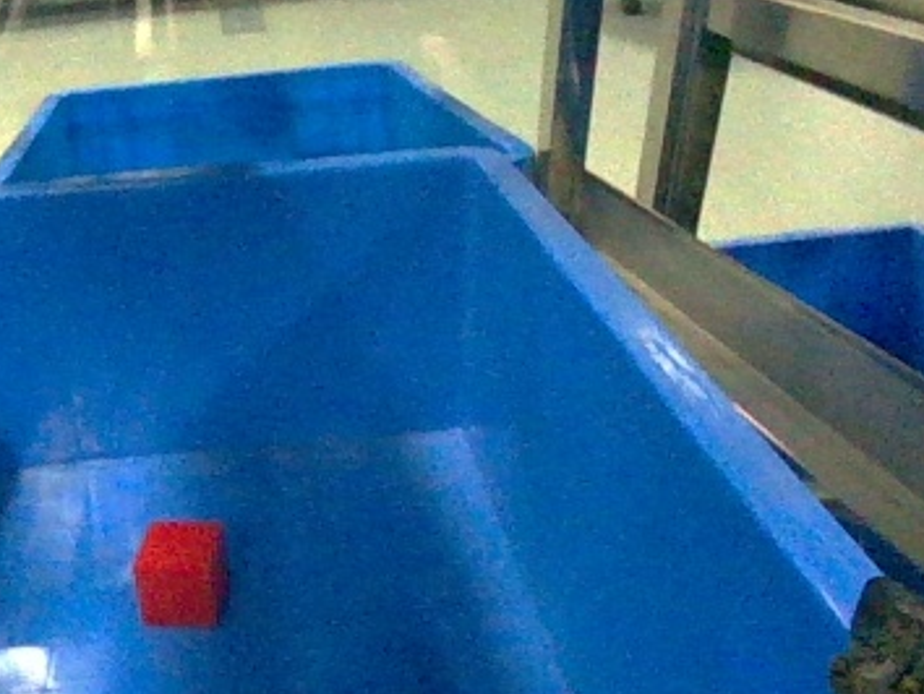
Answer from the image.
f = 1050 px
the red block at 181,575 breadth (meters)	0.04
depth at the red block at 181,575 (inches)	19
